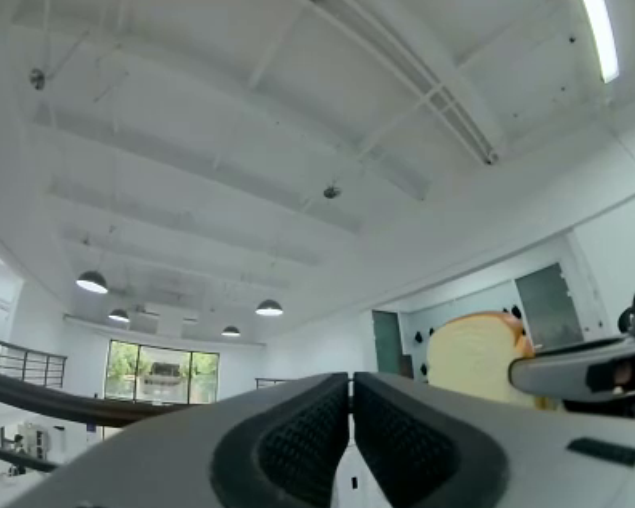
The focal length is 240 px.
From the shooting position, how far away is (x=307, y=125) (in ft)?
8.33

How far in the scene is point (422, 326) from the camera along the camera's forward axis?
16.775 feet

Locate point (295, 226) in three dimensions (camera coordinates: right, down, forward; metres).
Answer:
(-0.409, -0.510, 4.527)

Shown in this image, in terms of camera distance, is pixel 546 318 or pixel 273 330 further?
pixel 273 330

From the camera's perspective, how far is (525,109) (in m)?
2.00

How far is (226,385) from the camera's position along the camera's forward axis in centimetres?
639.0

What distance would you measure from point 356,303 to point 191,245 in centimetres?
350.5

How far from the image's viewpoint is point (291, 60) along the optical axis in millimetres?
1947

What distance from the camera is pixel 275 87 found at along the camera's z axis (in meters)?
2.21

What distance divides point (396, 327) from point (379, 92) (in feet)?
15.27

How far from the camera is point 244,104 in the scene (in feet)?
7.20

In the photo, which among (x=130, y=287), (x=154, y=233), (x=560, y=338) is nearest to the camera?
(x=560, y=338)

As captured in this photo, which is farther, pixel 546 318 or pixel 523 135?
pixel 546 318

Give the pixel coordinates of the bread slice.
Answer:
(477, 353)

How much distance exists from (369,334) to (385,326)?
0.56 metres

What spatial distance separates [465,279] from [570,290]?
1.91 m

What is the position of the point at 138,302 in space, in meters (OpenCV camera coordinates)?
(-4.761, 1.273, 5.740)

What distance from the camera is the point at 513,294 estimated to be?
143.68 inches
